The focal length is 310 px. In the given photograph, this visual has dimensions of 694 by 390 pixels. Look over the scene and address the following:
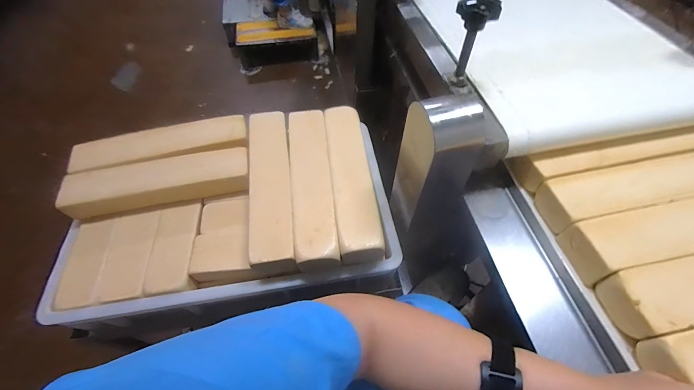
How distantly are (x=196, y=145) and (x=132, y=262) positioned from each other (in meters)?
0.259

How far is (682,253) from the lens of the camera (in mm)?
401

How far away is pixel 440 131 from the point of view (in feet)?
1.336

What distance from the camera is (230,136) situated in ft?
2.212

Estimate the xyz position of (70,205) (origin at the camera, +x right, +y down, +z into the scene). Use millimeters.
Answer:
(-522, 20, 581)

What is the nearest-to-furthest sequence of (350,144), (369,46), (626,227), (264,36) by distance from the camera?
(626,227) < (350,144) < (369,46) < (264,36)

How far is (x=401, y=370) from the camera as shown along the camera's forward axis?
30.4 cm

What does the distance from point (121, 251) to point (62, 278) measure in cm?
11.3

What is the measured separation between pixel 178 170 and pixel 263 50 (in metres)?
1.694

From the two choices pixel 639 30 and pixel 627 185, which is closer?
pixel 627 185

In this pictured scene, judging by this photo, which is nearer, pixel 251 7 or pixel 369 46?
pixel 369 46

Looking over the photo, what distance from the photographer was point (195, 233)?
23.57 inches

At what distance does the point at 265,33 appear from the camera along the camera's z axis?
6.780ft

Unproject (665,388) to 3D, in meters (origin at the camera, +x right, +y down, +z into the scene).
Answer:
(0.266, 0.162, 0.257)

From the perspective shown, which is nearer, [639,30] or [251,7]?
[639,30]

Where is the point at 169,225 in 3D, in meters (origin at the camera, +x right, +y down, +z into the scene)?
(-0.350, 0.060, 0.607)

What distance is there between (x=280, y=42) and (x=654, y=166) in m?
2.039

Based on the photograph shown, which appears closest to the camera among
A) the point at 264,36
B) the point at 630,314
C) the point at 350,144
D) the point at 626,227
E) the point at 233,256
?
the point at 630,314

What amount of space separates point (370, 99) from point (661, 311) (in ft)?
2.437

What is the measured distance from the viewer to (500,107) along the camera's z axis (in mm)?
495

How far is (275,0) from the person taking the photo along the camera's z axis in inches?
74.37

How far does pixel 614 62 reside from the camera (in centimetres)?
55.5

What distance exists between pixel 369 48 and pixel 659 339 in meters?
0.826
